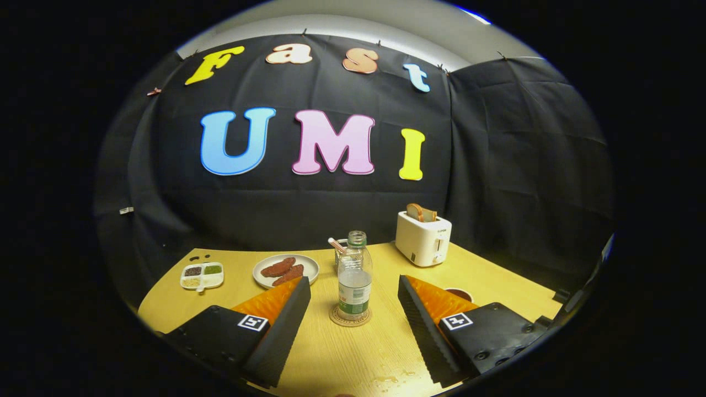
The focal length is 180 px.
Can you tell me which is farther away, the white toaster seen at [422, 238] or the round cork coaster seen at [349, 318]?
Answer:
white toaster
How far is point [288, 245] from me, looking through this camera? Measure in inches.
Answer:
26.0
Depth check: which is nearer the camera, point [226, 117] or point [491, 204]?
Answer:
point [226, 117]
